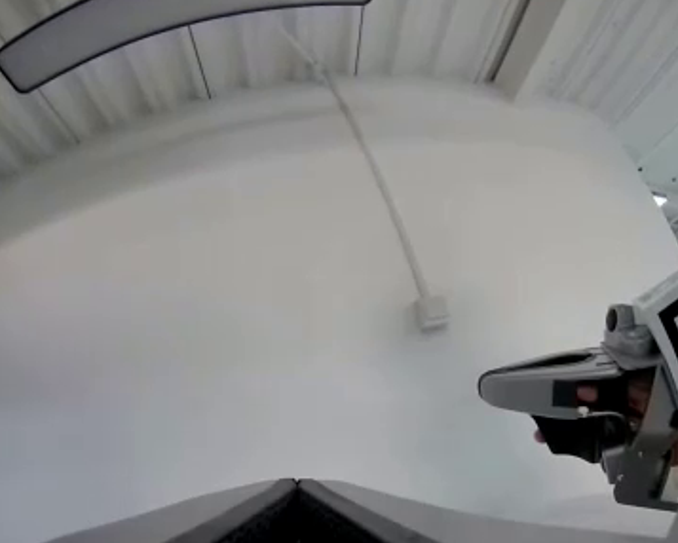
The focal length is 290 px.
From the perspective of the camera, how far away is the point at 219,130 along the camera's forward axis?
111.9 centimetres

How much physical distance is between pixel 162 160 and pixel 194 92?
16.53 inches

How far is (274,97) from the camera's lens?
123.5cm

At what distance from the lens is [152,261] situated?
83.0 cm

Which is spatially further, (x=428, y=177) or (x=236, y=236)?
(x=428, y=177)

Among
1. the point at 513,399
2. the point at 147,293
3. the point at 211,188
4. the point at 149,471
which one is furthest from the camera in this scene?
the point at 211,188

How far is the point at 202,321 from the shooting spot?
756 mm

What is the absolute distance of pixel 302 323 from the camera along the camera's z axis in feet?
2.567

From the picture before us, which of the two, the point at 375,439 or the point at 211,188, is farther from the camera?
the point at 211,188

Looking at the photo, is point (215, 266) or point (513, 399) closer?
point (513, 399)

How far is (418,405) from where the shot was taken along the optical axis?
2.339 ft

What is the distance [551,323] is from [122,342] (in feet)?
4.564

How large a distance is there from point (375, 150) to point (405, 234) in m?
0.386

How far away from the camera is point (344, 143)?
1.117 m

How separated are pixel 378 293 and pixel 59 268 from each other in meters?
1.148

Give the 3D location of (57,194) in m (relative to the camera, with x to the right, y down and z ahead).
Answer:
(-1.214, -0.425, 0.946)

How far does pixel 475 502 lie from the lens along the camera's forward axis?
60.4cm

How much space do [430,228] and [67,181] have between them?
1530 mm

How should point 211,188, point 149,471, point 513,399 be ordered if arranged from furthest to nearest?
point 211,188, point 149,471, point 513,399

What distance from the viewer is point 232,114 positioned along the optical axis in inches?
46.04

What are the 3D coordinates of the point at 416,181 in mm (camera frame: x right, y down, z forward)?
(283, -332, 1062)

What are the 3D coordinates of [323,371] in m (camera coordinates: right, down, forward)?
(-0.037, 0.264, 0.729)

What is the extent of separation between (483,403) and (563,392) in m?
0.696
